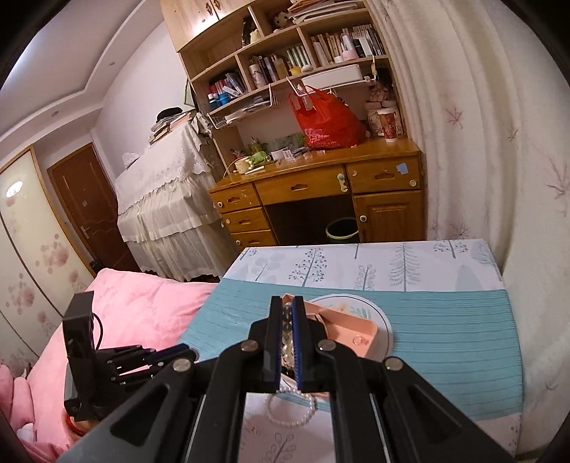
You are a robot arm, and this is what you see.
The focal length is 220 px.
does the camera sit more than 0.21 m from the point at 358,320 Yep
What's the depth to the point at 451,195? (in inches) 19.5
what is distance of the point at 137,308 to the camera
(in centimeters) 81.4
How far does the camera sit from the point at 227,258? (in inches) 60.2
